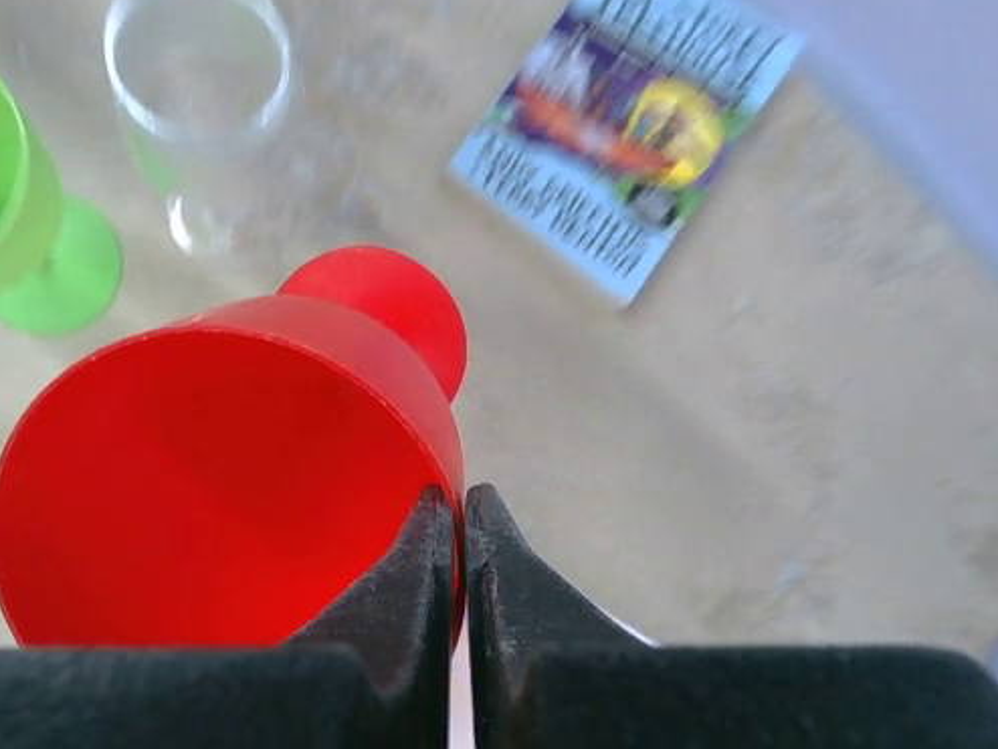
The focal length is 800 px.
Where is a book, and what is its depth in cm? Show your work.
Position in the image: (609, 132)
Edge pixels: (539, 42), (717, 176)
Size in pixels = sqrt((717 - 539)**2 + (176 - 42)**2) = 223 px
True size ~ 13.0 cm
Depth = focal length * true size / size in pixels = 800 * 13.0 / 223 = 46.6 cm
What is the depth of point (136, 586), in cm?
15.4
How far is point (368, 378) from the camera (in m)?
0.127
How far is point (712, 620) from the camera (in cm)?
48.4
